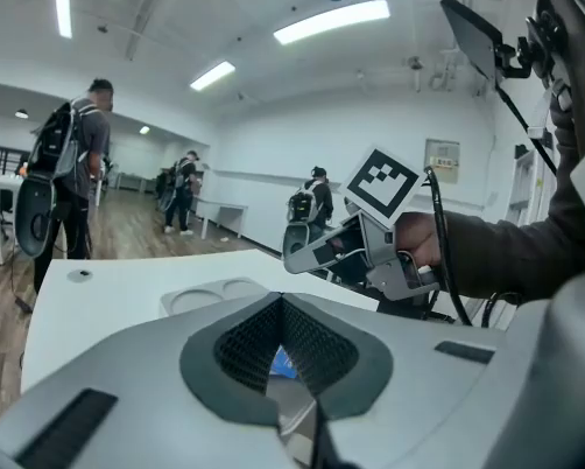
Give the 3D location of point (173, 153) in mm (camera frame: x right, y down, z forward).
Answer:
(-3778, -2468, 4436)

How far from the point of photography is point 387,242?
0.160m

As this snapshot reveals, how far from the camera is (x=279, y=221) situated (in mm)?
3179

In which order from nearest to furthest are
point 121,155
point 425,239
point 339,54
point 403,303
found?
point 425,239 → point 403,303 → point 339,54 → point 121,155

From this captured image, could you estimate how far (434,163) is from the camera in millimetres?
1792

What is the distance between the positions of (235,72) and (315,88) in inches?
60.46

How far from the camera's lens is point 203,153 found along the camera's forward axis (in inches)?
158.79

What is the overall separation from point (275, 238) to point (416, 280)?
3103 millimetres

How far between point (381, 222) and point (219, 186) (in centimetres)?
453.8

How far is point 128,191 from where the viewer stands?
4.172m

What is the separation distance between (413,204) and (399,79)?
180.7 centimetres

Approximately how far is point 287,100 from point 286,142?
3.024ft

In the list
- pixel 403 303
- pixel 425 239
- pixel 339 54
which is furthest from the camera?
pixel 339 54

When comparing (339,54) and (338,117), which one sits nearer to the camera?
(339,54)

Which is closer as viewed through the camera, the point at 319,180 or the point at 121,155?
the point at 319,180

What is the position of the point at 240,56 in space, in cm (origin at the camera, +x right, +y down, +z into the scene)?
(-82.4, -290.9, 193.5)

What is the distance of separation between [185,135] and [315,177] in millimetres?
3421

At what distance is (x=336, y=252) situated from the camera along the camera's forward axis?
0.643ft

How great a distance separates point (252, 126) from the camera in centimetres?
331.6

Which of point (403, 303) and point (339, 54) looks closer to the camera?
point (403, 303)

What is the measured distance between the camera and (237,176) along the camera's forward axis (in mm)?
3727

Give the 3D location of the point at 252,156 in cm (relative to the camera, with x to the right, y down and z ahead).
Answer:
(-83.5, -161.3, 336.3)

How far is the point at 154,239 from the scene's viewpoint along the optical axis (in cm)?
229.3
